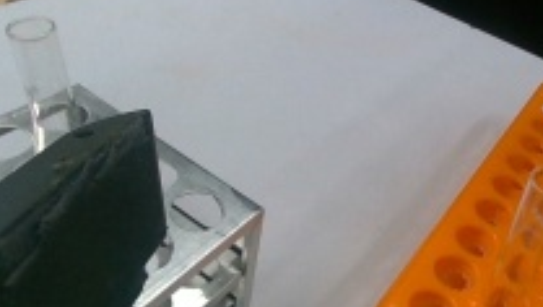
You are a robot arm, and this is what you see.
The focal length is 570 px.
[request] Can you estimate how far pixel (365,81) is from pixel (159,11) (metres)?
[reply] 0.167 metres
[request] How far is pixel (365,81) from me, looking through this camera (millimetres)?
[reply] 411 millimetres
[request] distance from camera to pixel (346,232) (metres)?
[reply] 0.302 metres
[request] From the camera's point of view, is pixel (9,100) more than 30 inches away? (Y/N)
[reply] N
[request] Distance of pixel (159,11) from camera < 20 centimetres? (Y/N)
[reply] N
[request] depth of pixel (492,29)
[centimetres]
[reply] 110.3 centimetres
